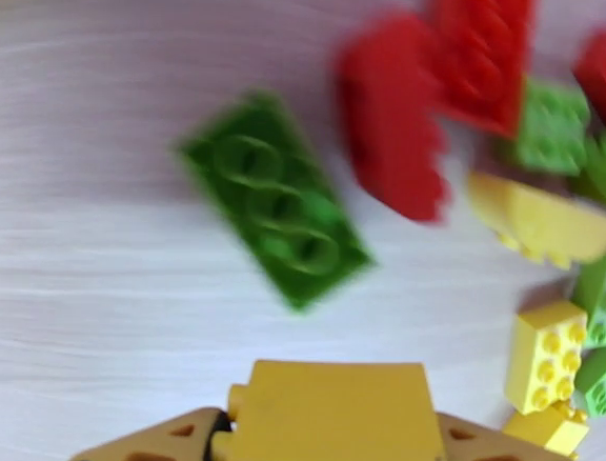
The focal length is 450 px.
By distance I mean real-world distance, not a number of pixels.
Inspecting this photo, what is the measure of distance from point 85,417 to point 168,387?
44mm

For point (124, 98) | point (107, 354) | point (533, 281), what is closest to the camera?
point (124, 98)

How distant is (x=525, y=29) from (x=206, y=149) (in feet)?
0.363

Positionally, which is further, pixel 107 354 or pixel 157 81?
pixel 107 354

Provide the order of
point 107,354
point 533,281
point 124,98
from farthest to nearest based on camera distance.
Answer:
point 533,281
point 107,354
point 124,98

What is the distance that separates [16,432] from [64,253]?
10.2cm

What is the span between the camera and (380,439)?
0.239ft

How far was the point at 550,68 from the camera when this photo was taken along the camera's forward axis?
0.153 m

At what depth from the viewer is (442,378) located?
0.600ft

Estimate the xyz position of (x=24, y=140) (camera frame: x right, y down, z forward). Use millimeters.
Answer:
(-96, -30, 126)

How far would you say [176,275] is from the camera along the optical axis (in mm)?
149

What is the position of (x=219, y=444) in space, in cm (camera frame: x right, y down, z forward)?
(-1.6, 3.9, 7.3)

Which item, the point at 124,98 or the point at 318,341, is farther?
the point at 318,341

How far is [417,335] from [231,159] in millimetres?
104

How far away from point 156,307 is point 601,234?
0.555 feet

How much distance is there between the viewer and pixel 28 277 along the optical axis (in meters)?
0.139

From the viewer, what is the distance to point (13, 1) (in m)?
0.111

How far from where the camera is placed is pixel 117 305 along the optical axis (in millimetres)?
148

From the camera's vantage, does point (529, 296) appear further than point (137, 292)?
Yes

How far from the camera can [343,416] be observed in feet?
0.262

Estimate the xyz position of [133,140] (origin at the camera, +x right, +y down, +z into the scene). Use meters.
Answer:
(-0.055, -0.029, 0.134)

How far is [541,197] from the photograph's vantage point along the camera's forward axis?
0.131 metres

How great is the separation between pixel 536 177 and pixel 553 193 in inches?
0.54
